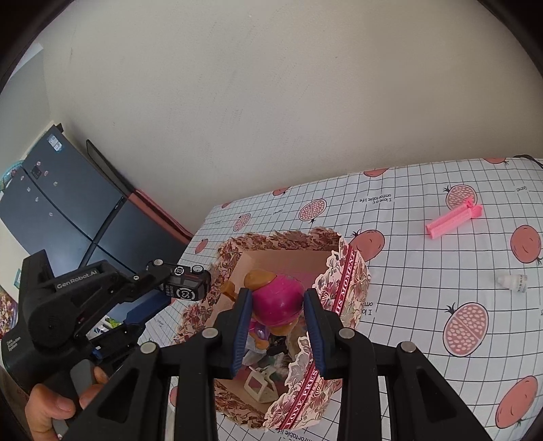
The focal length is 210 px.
Camera-to-pomegranate-print tablecloth @ 424,271 range? Answer: roughly 0.236 m
Camera-to-pink clip @ 453,222 range? Answer: roughly 0.222 m
Between pixel 264,139 and the cream hair clip @ 259,387, which is further from where the shot was taken? Answer: pixel 264,139
Depth reading at pixel 179,116? Answer: roughly 0.594 m
Given the open box @ 343,281 and pixel 410,130, return the one closer to the camera. Answer: the open box @ 343,281
From the viewpoint of this shot, is pixel 208,308 under 0.8 m away? Answer: yes
